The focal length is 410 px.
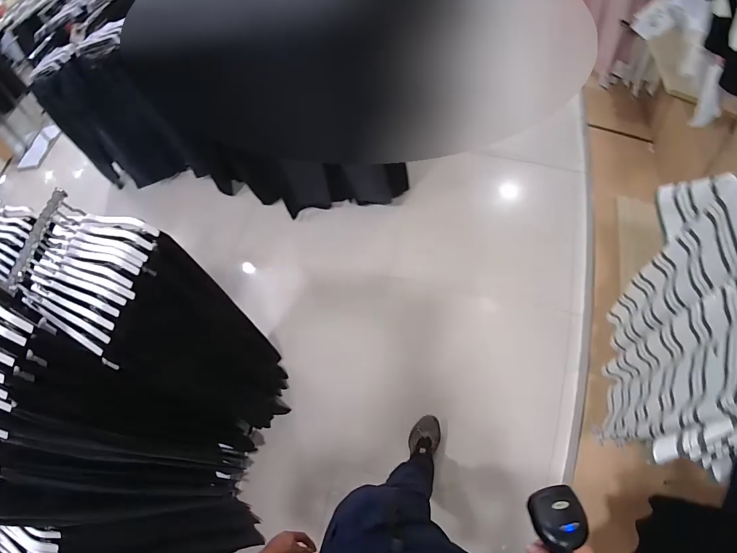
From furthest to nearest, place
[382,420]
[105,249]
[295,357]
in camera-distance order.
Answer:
[295,357]
[382,420]
[105,249]

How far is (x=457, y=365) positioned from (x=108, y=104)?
2267mm

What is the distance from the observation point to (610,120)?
73.37 inches

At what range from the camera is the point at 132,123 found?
76.22 inches

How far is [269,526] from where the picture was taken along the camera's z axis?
4.426 ft

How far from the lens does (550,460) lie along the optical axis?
52.98 inches

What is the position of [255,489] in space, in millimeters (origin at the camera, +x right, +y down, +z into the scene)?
(-465, 833, 1430)

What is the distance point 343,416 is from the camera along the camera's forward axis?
60.26 inches

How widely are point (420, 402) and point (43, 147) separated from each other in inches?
197.48

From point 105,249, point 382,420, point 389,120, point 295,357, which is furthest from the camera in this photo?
point 389,120

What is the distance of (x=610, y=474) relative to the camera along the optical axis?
3.753ft

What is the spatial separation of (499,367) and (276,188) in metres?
1.363

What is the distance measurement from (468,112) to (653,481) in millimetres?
1918

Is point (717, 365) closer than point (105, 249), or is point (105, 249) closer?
point (717, 365)

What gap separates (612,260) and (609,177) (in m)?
0.474

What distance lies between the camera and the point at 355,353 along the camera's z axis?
168.1 centimetres

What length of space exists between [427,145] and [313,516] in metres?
1.739

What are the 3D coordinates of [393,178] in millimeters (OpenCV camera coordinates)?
(118, -481, 1967)

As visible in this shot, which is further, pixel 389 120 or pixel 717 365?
pixel 389 120

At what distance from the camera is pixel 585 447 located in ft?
3.973

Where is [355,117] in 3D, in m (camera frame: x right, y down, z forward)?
(-0.065, -0.730, 1.782)

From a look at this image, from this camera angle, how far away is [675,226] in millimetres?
729

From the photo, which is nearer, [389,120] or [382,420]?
[382,420]
